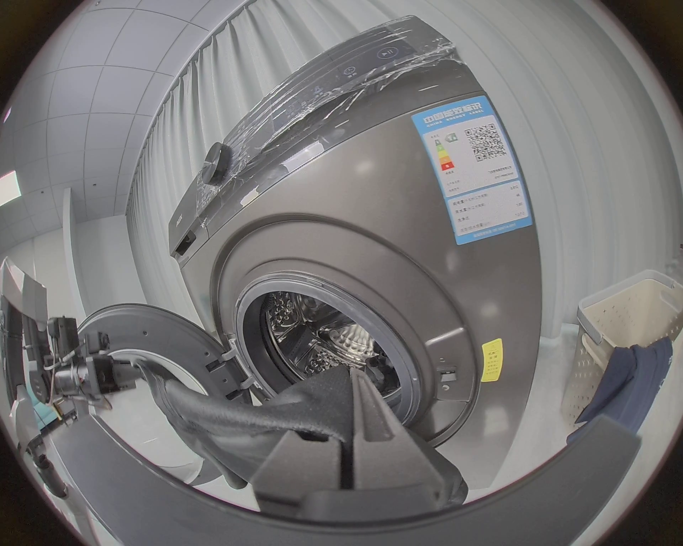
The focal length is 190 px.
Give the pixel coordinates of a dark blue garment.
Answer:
(634, 385)

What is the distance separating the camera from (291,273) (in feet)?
0.697

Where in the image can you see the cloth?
(271, 419)

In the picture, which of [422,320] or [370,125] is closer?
[370,125]

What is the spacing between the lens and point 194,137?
2.940 ft

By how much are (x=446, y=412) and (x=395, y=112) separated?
1.058 feet

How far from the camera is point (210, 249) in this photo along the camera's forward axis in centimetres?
25.9

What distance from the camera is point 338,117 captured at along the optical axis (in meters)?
0.132

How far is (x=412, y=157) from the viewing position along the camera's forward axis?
0.123 metres

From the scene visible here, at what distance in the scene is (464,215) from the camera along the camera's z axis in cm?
12.1

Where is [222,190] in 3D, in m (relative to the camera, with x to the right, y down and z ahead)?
(-0.156, -0.107, 0.202)

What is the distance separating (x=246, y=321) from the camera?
11.60 inches

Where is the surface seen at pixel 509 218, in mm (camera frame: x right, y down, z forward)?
(126, -41, 107)

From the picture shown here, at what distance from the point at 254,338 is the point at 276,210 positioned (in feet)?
0.872

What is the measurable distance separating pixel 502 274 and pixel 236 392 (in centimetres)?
46.7

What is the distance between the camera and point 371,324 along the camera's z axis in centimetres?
18.3

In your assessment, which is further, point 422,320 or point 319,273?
point 319,273

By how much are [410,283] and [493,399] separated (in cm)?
17.2

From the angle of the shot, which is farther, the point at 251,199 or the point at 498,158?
the point at 251,199
